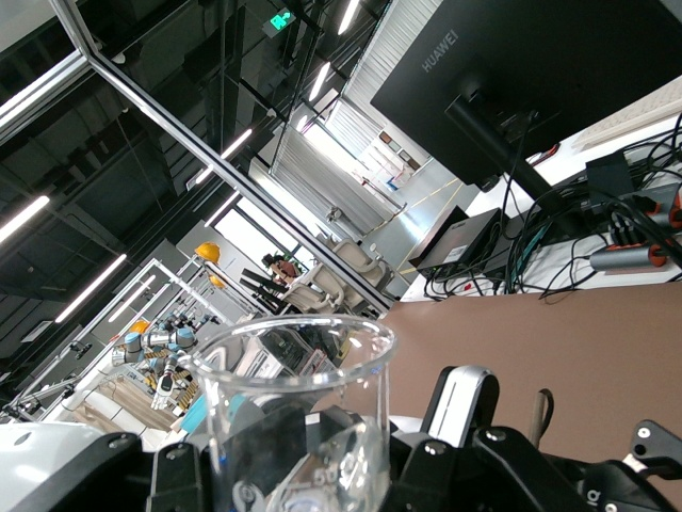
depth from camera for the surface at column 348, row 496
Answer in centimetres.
It's 9.3cm away.

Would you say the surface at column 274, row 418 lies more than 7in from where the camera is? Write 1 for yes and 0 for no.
0

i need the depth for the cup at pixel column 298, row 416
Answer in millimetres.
91mm or so.

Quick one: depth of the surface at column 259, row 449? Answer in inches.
I'd estimate 3.6in.

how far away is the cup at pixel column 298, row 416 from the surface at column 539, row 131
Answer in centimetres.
roughly 78.7cm

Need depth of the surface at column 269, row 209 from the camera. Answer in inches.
It's about 48.8in away.

